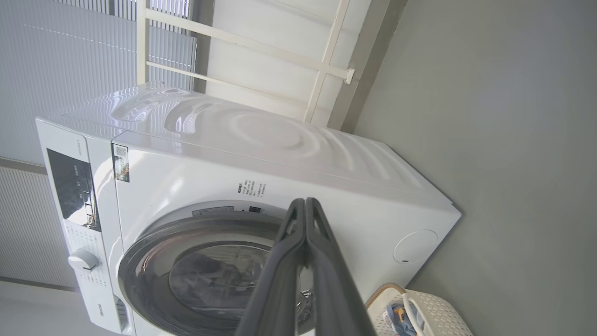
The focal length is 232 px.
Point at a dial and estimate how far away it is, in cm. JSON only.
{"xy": [82, 260], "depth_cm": 44.0}
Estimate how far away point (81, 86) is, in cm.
108.7
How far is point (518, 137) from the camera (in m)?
0.421
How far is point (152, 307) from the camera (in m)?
0.466
